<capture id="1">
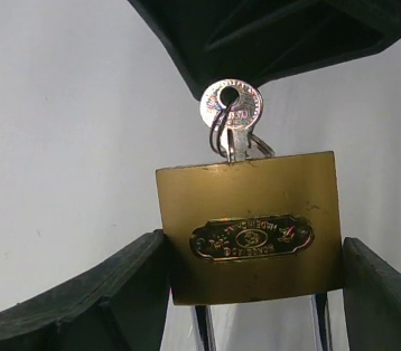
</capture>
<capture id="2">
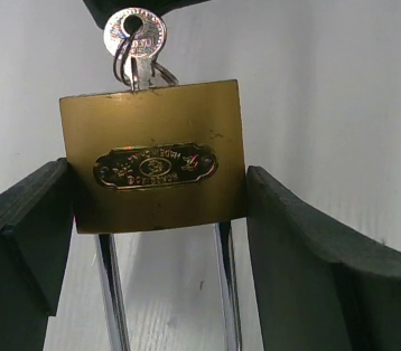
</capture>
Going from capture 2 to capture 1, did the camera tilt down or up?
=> up
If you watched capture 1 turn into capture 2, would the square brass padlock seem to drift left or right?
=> left
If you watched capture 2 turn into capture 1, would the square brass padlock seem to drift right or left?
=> right
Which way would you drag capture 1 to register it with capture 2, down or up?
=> up
